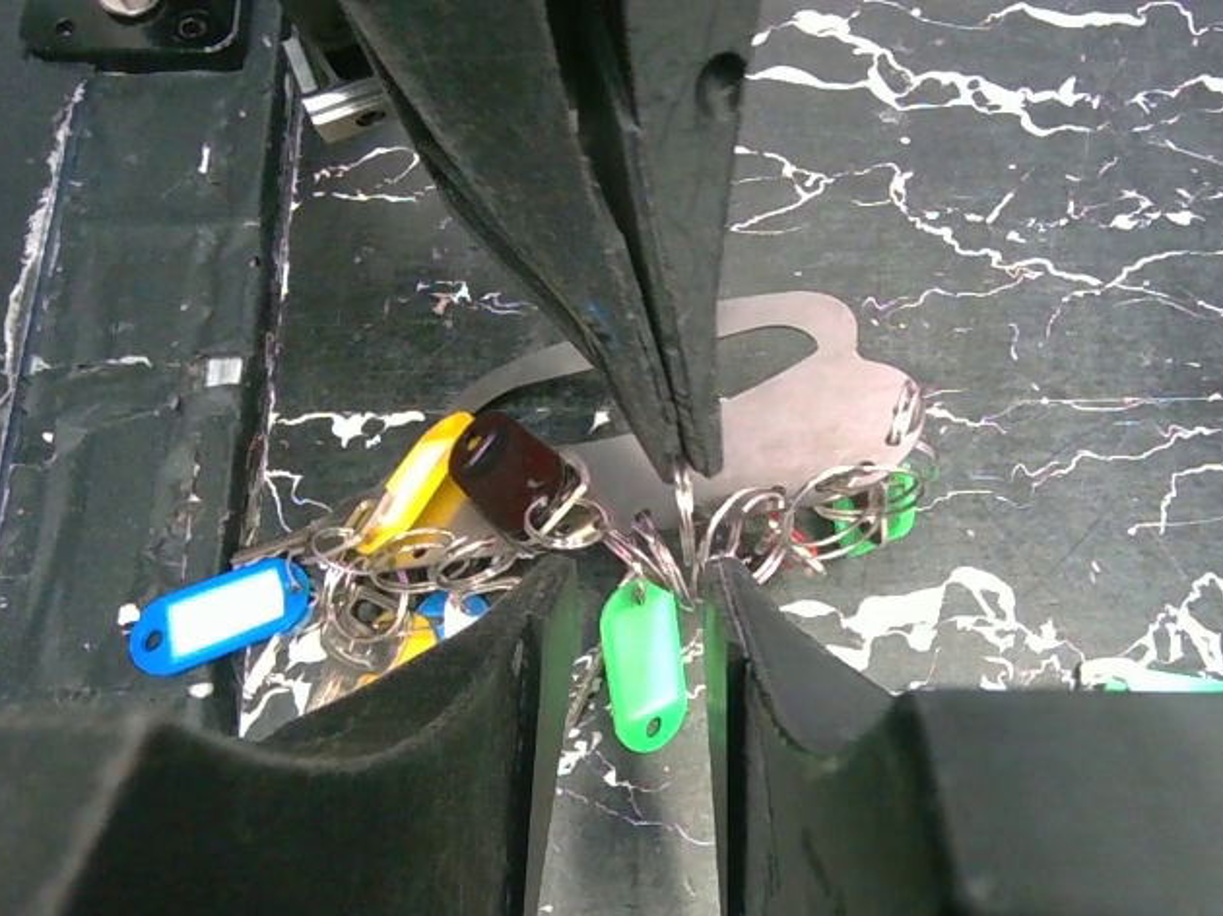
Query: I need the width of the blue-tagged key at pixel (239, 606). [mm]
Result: approx. 21 mm
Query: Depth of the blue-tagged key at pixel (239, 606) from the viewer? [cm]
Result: approx. 22.3 cm
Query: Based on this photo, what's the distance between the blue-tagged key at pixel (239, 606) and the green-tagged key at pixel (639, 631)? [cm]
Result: approx. 10.9 cm
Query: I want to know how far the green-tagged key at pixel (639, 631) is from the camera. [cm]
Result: approx. 20.5 cm
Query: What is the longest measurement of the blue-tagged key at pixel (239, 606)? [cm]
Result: approx. 4.9 cm
